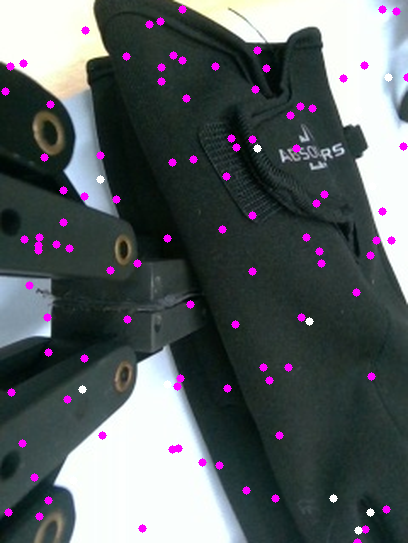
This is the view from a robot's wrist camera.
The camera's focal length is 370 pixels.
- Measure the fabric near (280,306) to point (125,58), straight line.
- roughly 7.6 cm
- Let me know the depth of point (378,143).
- roughly 18.3 cm
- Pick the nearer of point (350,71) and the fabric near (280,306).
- the fabric near (280,306)
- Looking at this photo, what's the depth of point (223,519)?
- roughly 11.7 cm
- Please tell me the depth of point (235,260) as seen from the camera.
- roughly 9.3 cm
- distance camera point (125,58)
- roughly 9.1 cm
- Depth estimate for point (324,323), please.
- roughly 10.0 cm
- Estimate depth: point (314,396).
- roughly 10.4 cm
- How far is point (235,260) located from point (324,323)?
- roughly 3.0 cm
